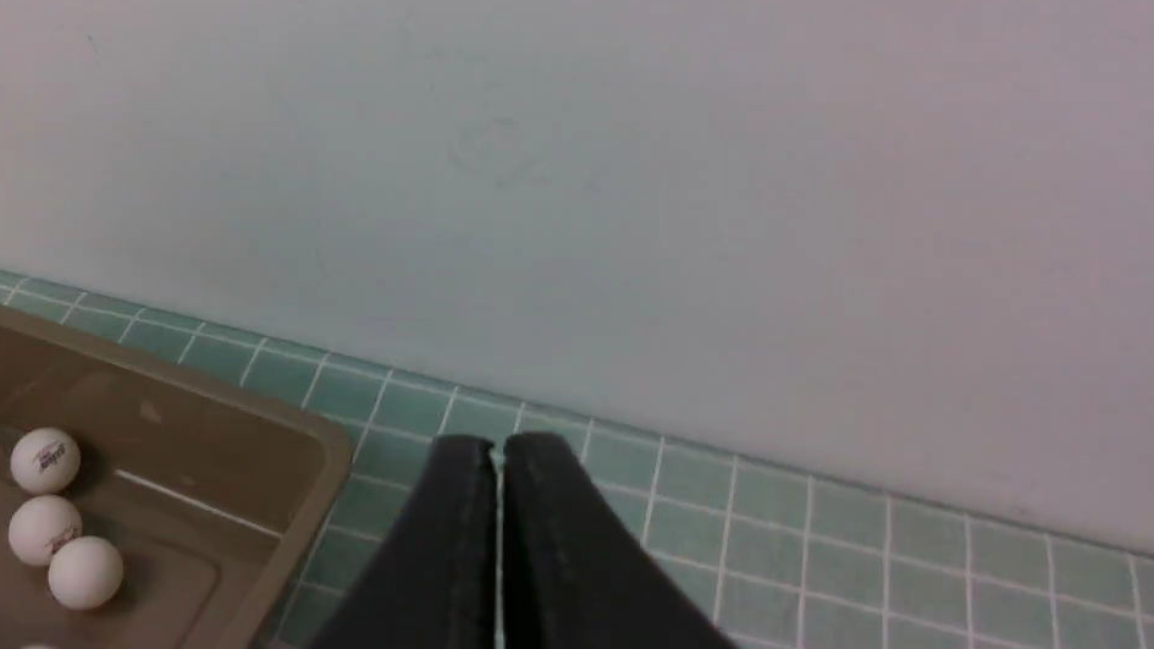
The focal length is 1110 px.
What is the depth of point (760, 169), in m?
0.531
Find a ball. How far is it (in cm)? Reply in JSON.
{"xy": [84, 567], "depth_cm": 61.1}
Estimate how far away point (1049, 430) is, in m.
0.613
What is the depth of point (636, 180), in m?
0.558
